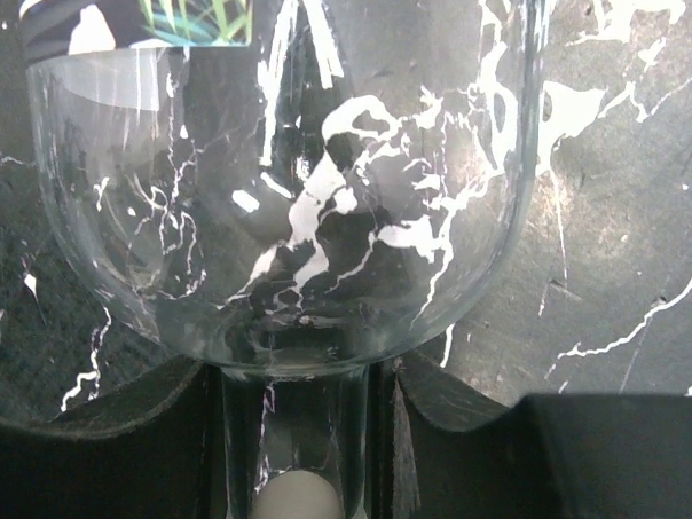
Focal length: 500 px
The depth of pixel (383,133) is 81 millimetres.
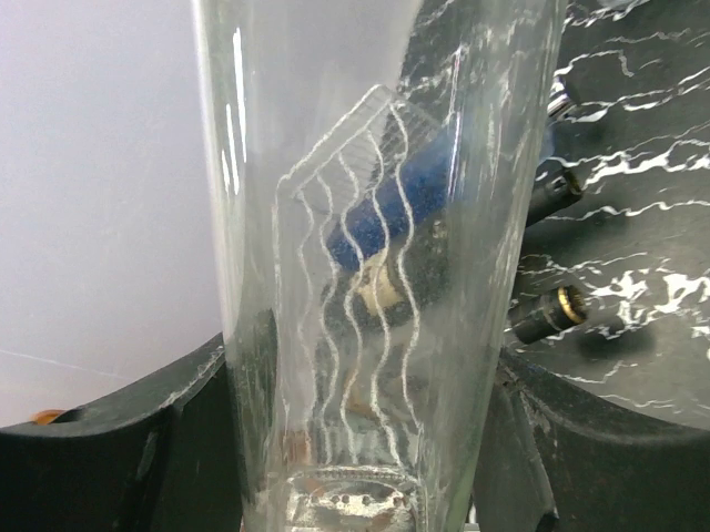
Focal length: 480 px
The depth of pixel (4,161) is 528 millimetres.
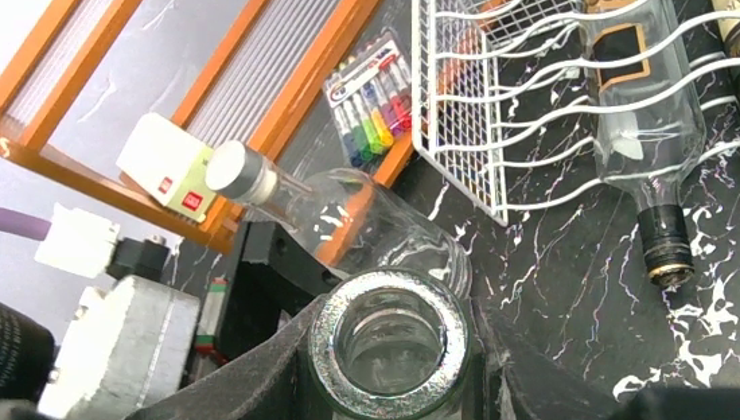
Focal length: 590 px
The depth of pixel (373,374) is 119 millimetres.
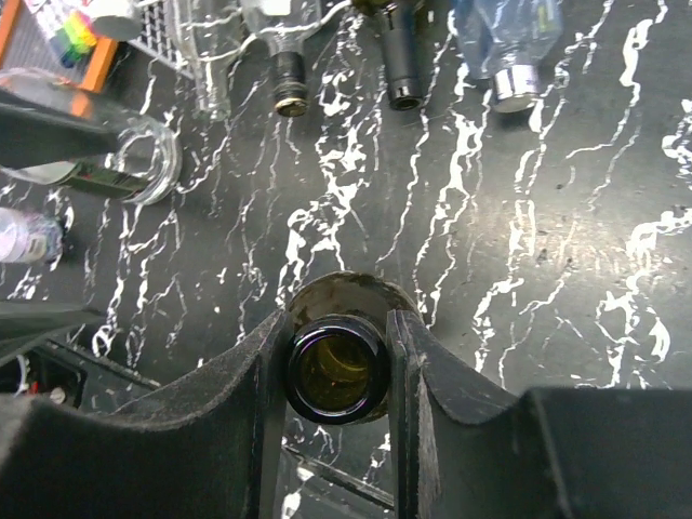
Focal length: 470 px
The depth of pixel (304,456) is 430 millimetres.
